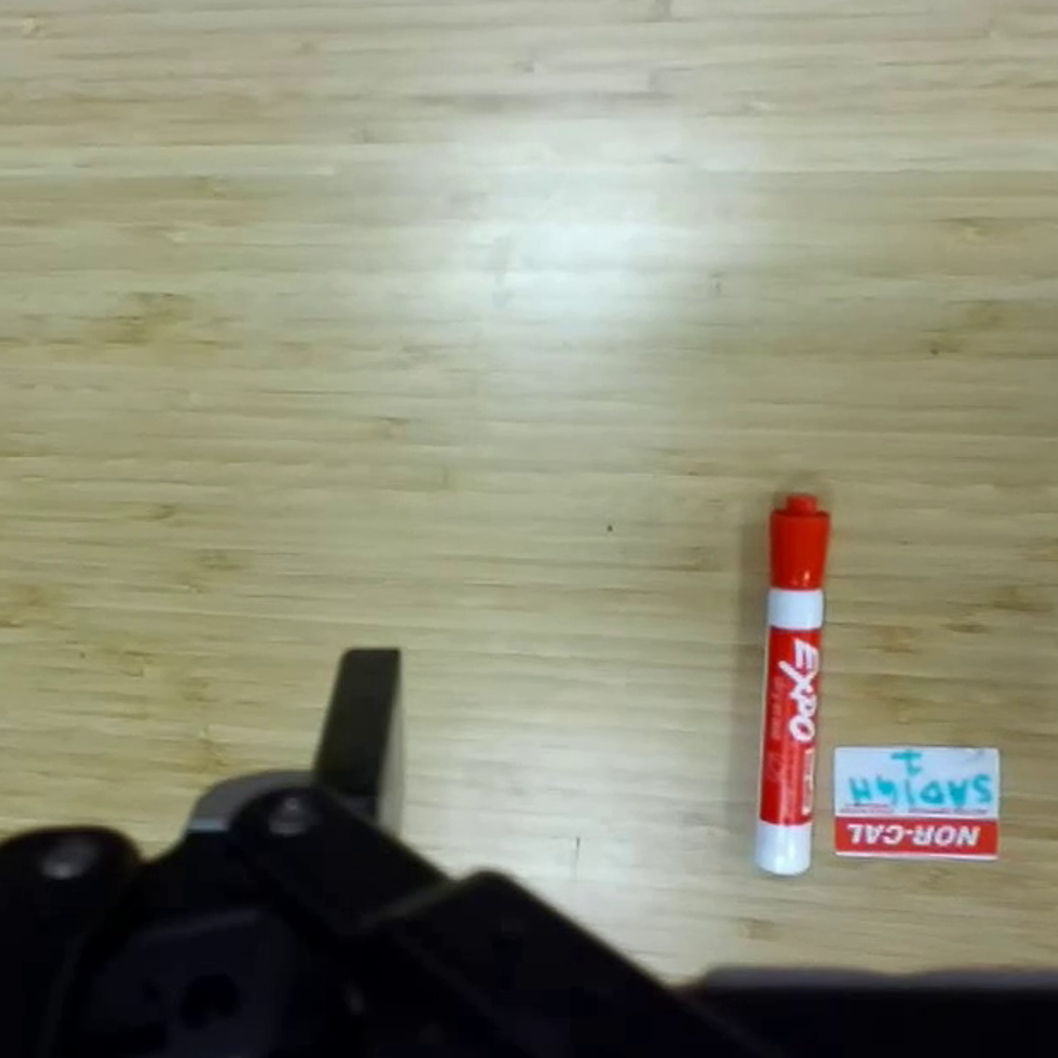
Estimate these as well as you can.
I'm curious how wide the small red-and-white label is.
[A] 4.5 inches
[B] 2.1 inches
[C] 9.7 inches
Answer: B
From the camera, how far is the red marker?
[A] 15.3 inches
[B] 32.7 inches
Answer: A
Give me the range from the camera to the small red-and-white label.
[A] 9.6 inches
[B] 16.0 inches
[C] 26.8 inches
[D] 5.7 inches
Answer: B
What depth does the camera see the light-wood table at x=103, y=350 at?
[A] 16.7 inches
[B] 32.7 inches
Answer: A
